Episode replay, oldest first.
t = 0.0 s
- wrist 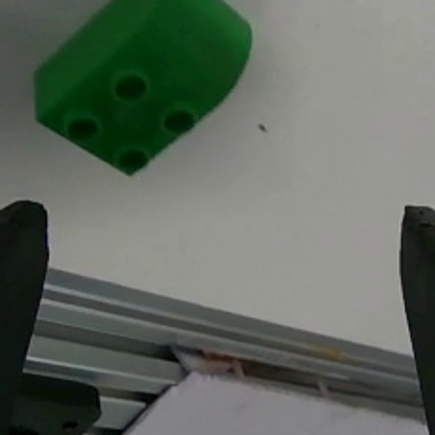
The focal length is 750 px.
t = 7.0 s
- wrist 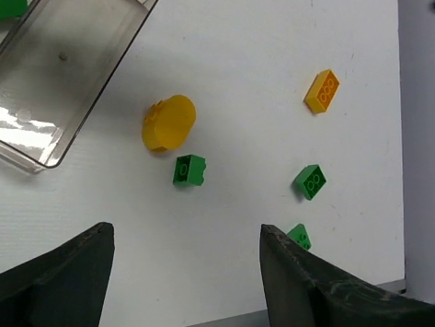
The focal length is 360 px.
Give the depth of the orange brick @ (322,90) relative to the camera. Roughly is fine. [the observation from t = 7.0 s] The camera sees the orange brick @ (322,90) at a depth of 55 cm.
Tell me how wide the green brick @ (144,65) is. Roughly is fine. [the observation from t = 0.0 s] The green brick @ (144,65) is roughly 5 cm across.
